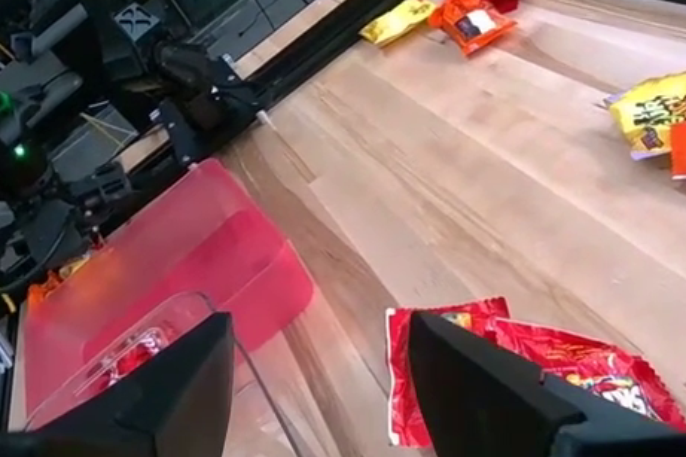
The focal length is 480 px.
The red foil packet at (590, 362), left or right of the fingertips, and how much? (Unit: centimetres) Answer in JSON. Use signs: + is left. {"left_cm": -14.6}
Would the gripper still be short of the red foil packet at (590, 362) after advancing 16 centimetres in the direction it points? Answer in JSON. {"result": false}
